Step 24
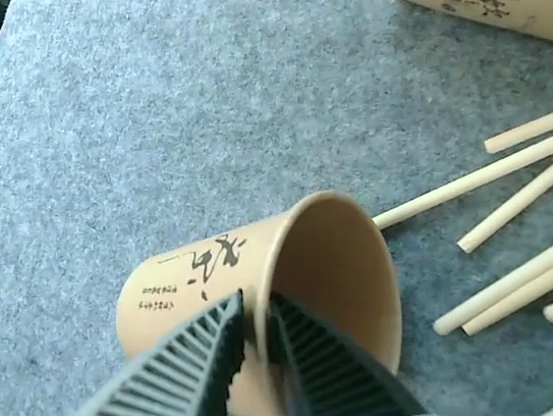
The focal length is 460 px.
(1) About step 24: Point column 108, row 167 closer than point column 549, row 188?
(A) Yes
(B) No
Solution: (B)
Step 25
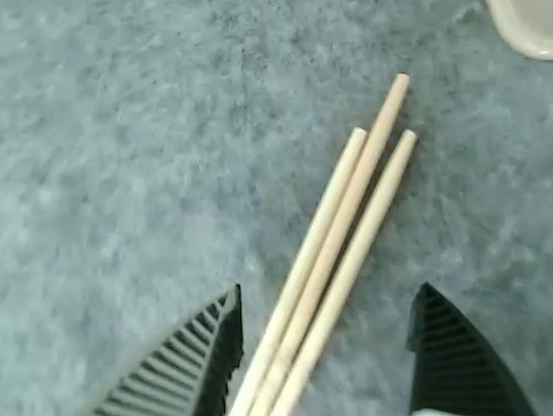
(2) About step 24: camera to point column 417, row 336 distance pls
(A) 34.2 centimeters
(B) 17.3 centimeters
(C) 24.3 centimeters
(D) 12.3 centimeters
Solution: (B)
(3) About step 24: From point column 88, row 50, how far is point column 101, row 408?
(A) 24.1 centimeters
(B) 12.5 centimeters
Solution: (A)
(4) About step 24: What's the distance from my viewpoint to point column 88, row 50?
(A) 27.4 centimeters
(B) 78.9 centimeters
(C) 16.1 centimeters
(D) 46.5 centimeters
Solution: (A)
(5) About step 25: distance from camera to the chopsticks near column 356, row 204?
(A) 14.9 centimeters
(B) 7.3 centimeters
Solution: (A)
